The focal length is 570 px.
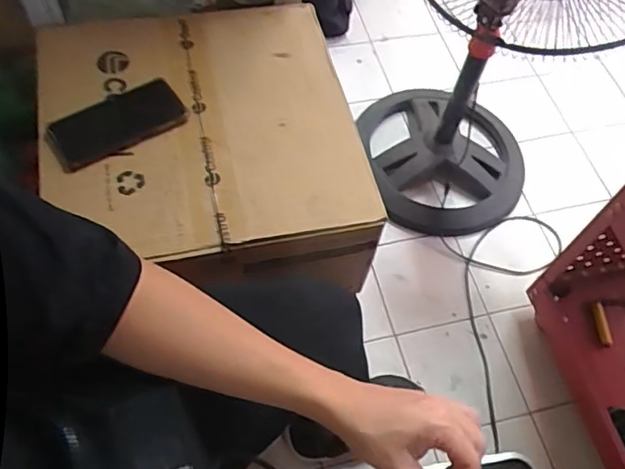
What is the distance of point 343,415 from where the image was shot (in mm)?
446

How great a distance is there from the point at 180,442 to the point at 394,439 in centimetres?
16.9

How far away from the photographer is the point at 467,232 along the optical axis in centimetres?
125.2

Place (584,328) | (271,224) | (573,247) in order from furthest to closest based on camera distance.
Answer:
(584,328)
(573,247)
(271,224)

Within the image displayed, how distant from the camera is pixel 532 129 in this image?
5.357 feet

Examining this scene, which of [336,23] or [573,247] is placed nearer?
[573,247]

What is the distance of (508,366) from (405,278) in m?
0.27

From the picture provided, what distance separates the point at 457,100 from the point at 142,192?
2.554 feet

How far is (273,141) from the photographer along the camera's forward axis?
749 mm

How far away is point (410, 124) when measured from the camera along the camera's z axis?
140.5 cm

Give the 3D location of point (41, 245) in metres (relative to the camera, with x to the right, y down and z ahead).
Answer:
(-0.177, 0.007, 0.373)

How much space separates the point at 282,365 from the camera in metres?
0.46

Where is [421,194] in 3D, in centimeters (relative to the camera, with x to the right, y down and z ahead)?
(24.8, -9.2, 129.9)

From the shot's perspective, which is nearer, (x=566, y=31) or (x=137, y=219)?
(x=137, y=219)

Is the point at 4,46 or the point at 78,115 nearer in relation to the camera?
the point at 78,115

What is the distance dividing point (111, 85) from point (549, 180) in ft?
3.33

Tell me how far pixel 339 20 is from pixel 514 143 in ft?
1.93

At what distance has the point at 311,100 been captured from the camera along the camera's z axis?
2.673ft

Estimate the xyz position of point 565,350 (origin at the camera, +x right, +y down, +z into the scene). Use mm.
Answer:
(499, 228, 1125)

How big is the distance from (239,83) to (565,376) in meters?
0.83

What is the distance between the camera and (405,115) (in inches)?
56.32

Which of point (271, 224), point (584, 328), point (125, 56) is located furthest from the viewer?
point (584, 328)

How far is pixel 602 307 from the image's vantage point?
43.12 inches
